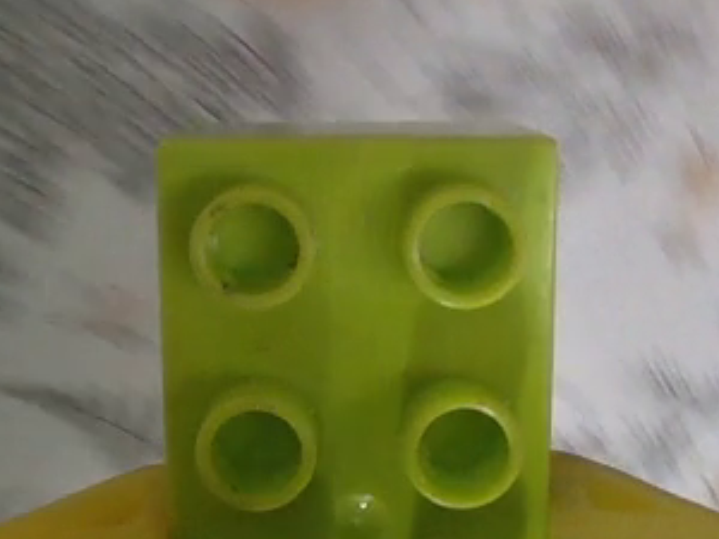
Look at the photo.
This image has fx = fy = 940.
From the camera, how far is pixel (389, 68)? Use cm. 19.9 cm
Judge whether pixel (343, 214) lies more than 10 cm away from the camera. no
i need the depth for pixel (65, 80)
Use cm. 18.8 cm
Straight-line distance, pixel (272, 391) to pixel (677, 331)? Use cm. 14.9 cm
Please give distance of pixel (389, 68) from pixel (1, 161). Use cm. 8.3 cm
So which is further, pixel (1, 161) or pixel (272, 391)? pixel (1, 161)
